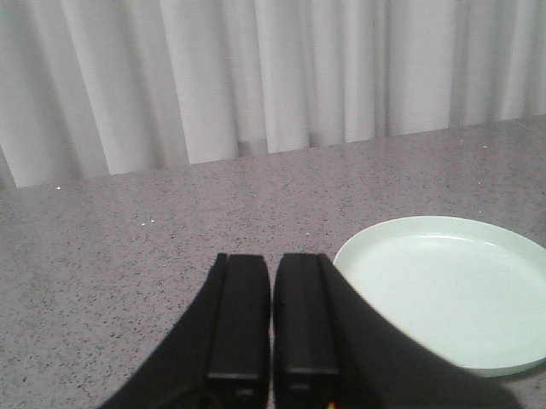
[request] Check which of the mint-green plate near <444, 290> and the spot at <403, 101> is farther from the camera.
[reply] the spot at <403, 101>
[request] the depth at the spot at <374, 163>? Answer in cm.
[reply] around 61.4 centimetres
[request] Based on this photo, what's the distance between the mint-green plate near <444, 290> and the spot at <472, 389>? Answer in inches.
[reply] around 12.5 inches
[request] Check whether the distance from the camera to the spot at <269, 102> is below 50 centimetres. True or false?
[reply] false
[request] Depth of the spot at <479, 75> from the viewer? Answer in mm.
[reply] around 698 millimetres
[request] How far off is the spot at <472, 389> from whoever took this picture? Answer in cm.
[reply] around 6.2 centimetres
